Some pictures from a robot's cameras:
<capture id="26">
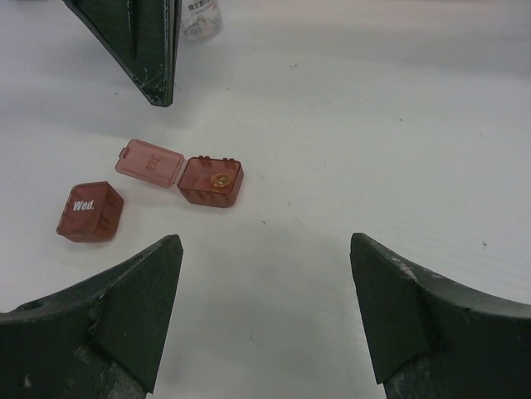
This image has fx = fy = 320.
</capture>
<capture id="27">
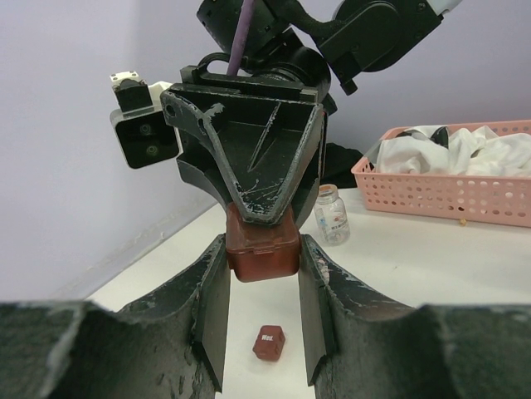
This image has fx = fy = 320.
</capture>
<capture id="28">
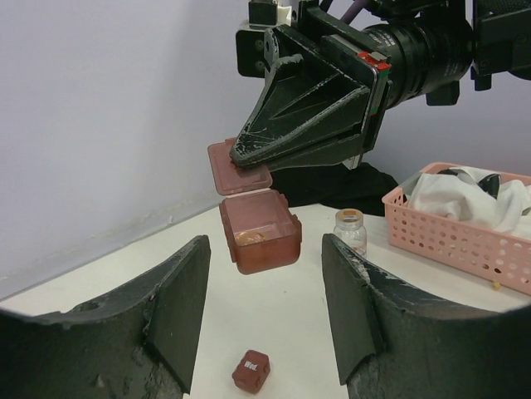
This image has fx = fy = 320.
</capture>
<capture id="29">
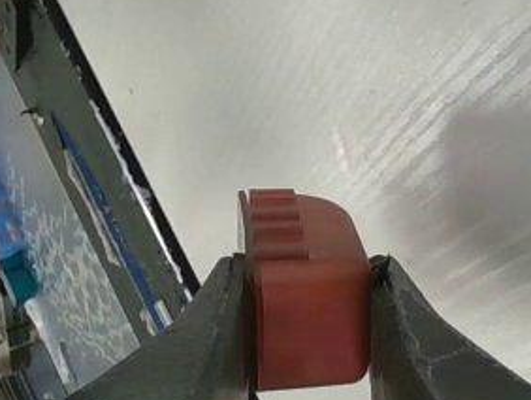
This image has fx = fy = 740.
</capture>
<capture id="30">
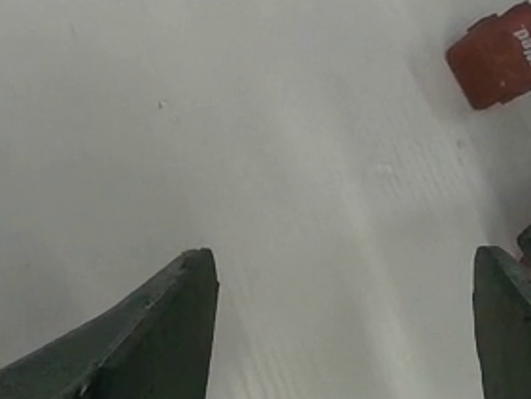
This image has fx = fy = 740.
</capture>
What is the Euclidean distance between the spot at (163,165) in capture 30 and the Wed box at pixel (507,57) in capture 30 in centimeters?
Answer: Approx. 12.1 cm
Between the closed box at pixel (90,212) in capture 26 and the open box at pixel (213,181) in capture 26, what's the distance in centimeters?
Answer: Approx. 8.1 cm
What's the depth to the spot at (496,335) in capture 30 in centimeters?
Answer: Approx. 12.3 cm
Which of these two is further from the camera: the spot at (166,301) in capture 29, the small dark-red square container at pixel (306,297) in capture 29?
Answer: The spot at (166,301) in capture 29
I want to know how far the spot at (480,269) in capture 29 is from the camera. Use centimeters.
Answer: Approx. 14.9 cm
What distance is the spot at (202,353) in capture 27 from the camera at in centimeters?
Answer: Approx. 7.7 cm
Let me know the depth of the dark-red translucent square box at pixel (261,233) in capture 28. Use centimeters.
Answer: Approx. 13.0 cm
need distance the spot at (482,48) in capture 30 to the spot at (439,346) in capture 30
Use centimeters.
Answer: Approx. 10.1 cm
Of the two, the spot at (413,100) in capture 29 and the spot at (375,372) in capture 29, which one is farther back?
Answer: The spot at (413,100) in capture 29
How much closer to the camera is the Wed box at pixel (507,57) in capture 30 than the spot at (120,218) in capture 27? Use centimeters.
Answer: 45.6 cm
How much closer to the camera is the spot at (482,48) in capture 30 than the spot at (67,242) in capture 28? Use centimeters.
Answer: 37.4 cm
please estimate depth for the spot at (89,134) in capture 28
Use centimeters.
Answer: Approx. 59.2 cm
